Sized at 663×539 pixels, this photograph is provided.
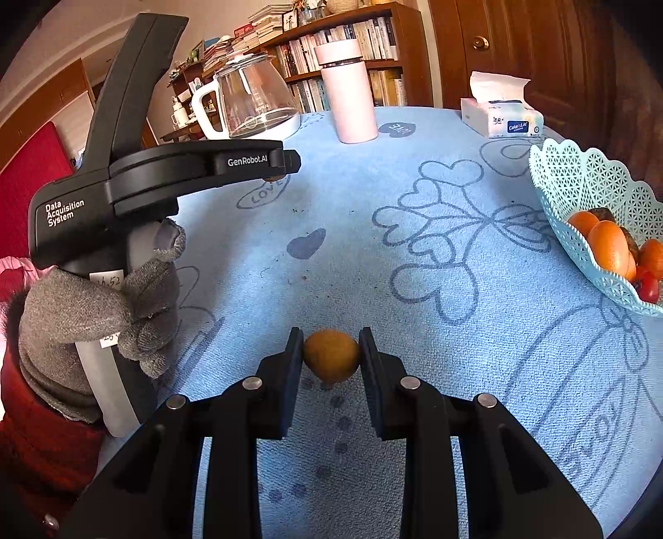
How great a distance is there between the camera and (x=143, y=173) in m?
0.063

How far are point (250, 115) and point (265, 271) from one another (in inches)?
13.73

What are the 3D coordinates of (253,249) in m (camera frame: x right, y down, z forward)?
(-0.070, -0.021, 0.228)

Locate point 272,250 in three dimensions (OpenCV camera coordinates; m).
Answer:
(-0.050, -0.019, 0.222)

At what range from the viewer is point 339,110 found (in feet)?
1.034

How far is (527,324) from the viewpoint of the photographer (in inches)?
4.78

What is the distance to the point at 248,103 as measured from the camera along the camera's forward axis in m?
0.376

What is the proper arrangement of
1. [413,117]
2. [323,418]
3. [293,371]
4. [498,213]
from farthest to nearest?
[413,117], [498,213], [323,418], [293,371]

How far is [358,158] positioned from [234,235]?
181 mm

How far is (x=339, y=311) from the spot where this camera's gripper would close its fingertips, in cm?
3.7

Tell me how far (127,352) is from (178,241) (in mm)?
59

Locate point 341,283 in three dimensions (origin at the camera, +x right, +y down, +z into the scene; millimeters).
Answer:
(9, 8, 180)

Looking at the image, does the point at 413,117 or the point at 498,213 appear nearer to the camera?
the point at 498,213

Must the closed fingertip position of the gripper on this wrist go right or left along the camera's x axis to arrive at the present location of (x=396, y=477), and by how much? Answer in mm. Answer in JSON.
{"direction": "right", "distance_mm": 31}

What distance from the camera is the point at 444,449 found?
0.047 meters

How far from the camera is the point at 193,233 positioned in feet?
0.904

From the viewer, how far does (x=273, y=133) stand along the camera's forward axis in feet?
1.356

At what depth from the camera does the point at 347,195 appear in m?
0.250

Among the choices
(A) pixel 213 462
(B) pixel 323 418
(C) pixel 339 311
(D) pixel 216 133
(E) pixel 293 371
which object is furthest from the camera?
(D) pixel 216 133

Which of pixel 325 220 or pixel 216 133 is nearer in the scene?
pixel 325 220

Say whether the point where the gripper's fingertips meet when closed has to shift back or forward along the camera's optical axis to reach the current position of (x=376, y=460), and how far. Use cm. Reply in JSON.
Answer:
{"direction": "back", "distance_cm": 3.1}

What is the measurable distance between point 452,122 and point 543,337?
38.9cm

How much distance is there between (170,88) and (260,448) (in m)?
3.951

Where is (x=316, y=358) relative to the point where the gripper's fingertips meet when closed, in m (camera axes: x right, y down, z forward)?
(-0.007, 0.001, -0.022)

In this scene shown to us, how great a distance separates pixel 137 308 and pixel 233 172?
73mm

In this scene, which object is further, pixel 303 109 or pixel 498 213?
pixel 303 109

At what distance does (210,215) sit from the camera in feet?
0.963
